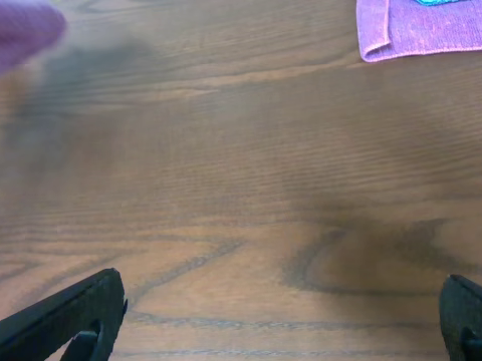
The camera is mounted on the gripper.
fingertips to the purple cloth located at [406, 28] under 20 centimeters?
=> no
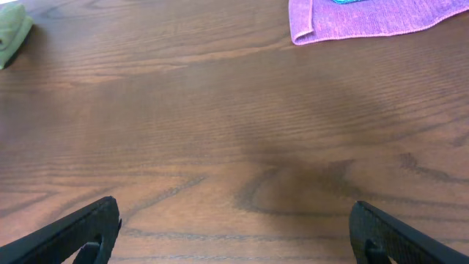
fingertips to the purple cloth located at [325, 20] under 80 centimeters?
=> yes
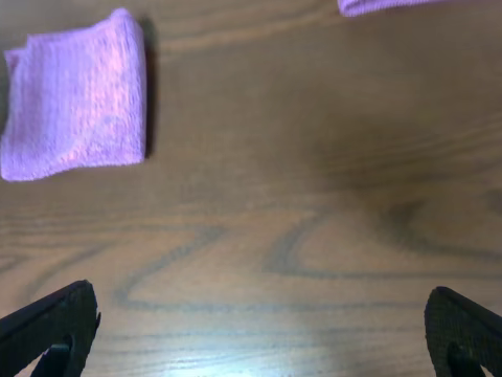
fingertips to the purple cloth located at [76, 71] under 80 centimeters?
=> yes
